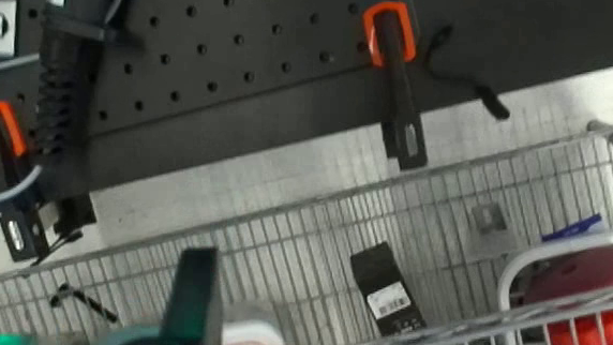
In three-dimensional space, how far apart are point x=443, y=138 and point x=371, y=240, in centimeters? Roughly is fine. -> 19
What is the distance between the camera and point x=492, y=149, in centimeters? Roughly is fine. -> 119
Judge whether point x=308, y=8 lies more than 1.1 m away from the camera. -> No
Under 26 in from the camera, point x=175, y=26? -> Yes
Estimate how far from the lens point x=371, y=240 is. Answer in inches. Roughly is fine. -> 48
